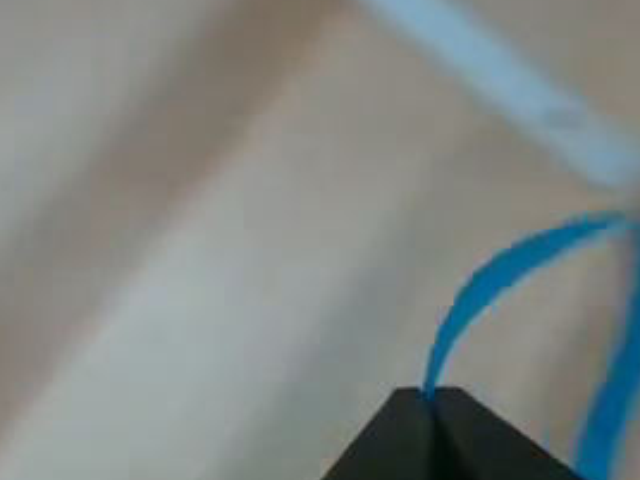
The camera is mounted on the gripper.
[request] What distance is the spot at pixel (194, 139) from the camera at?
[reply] Approximately 19.7 cm
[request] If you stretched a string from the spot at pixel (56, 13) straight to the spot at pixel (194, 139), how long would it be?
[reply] Approximately 4.8 cm
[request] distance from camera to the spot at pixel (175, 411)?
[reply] Approximately 18.1 cm
